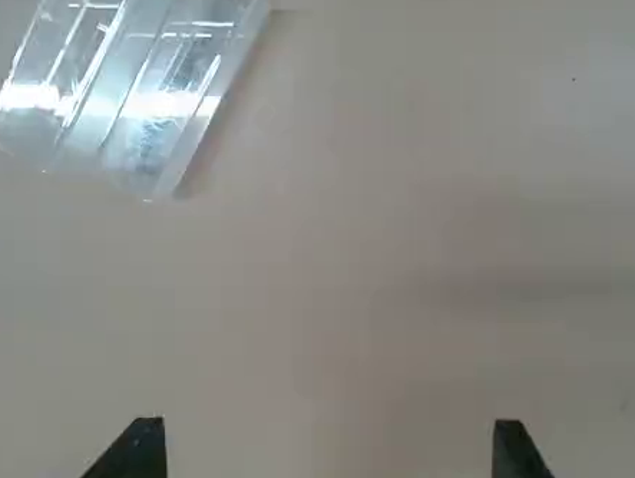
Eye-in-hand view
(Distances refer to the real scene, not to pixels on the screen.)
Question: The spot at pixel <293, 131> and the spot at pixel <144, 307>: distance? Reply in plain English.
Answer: 26.8 cm

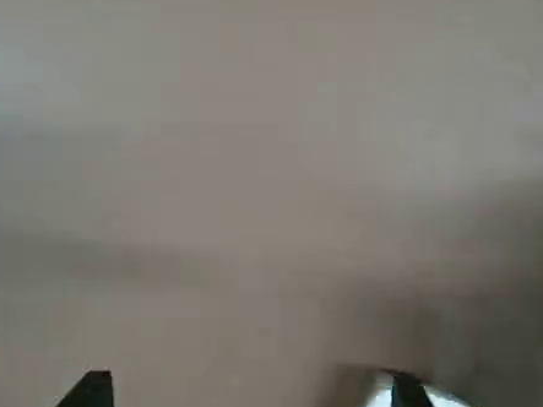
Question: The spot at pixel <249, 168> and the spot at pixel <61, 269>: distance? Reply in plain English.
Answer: 15.5 cm

